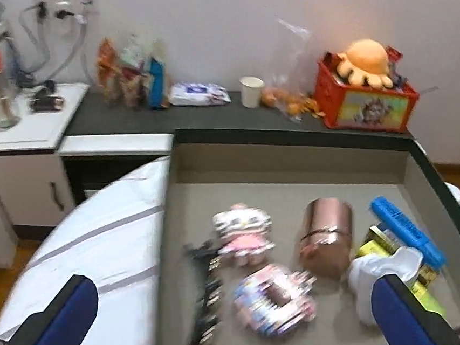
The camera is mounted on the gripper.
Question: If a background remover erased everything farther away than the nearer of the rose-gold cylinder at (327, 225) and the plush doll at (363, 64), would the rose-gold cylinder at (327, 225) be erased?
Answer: No

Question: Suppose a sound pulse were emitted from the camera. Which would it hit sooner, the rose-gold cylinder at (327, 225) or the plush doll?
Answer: The rose-gold cylinder

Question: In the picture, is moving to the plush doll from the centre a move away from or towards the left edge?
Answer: Away from

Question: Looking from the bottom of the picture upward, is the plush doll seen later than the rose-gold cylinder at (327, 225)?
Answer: Yes

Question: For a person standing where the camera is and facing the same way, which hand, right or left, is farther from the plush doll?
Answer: Left

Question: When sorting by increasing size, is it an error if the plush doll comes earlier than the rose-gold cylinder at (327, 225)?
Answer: Yes

